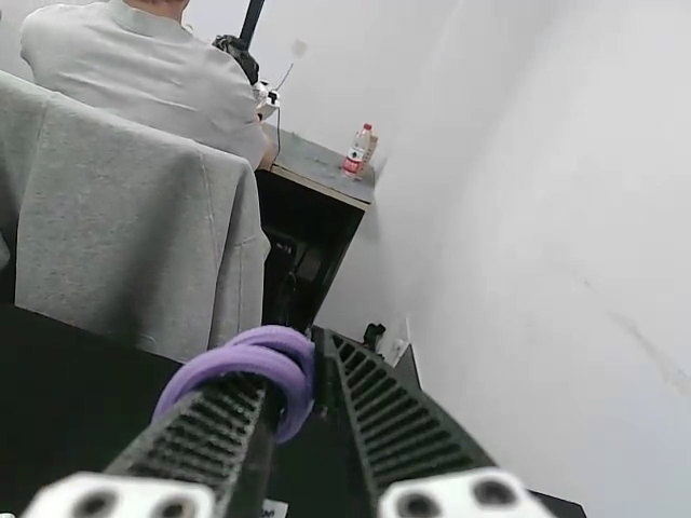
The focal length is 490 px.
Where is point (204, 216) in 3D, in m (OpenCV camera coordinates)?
(-0.208, -0.061, 0.682)

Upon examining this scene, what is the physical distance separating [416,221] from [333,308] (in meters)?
0.529

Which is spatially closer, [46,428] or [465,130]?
[46,428]

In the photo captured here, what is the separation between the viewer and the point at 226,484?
0.081 metres

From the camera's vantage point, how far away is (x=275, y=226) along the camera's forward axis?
6.276ft

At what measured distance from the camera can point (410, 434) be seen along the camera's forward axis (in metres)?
0.093

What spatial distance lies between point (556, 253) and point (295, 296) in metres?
1.208

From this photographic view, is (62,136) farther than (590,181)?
No

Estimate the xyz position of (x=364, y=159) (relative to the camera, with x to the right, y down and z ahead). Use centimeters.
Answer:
(4.6, -40.5, 195.8)

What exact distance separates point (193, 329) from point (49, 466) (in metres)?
0.319

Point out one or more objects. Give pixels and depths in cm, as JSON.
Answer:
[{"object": "bottle", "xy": [356, 148], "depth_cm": 193.7}, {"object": "plain white wall", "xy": [561, 217], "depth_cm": 109.4}]

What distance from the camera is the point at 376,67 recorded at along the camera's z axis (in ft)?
6.239

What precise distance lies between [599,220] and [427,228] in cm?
97.5

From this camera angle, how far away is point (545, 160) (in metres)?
1.250

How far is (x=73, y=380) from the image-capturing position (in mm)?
513

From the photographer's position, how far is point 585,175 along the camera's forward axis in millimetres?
1056

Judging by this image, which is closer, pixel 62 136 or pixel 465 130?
pixel 62 136

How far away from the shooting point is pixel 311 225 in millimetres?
1916
